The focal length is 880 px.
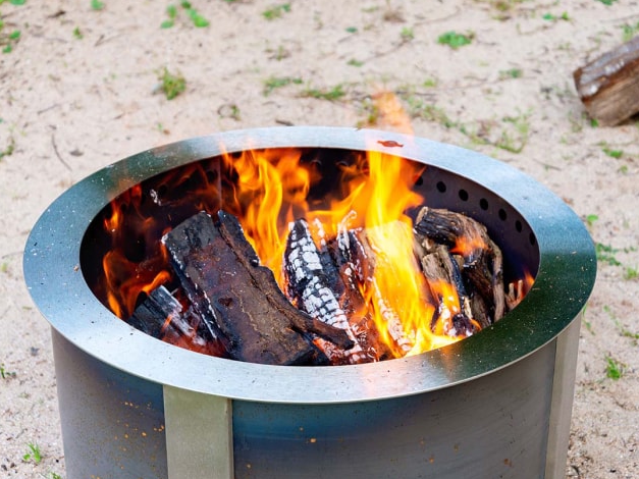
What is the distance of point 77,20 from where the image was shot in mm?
5813

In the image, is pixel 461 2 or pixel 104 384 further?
pixel 461 2

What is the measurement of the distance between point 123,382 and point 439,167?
3.91 feet

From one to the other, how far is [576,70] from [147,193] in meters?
2.99

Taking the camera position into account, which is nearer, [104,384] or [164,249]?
[104,384]

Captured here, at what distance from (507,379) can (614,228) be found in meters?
2.29

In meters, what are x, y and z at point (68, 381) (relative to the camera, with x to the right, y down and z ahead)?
(-0.62, 0.35, 2.19)

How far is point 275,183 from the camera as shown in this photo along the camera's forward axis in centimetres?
285

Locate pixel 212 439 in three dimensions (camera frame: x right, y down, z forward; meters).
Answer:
(-0.23, 0.43, 1.89)

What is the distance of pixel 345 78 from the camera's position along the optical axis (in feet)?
17.0

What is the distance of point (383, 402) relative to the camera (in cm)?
184

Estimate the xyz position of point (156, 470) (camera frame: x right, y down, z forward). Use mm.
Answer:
(-373, 528, 2016)

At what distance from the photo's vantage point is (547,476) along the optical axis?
228cm

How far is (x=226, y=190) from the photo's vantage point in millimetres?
2816

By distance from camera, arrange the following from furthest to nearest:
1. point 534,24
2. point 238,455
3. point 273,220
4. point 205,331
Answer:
point 534,24 > point 273,220 > point 205,331 > point 238,455

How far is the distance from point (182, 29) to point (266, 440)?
14.2ft

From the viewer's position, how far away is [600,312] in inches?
139

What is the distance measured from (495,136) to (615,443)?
218 cm

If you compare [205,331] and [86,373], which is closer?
[86,373]

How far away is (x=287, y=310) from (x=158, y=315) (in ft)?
1.31

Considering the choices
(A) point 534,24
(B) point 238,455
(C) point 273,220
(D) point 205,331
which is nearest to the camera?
(B) point 238,455

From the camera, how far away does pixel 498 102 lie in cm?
499

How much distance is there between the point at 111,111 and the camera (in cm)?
492
